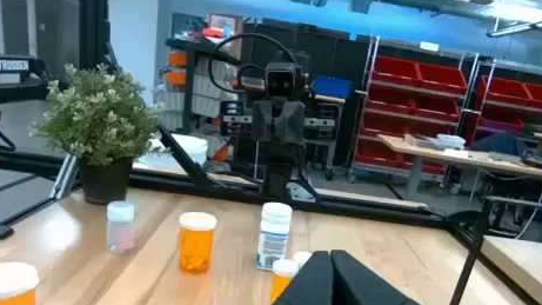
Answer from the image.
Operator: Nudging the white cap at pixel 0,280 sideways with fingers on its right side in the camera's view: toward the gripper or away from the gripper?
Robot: away from the gripper
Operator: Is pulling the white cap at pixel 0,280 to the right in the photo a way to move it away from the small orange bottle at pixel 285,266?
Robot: no
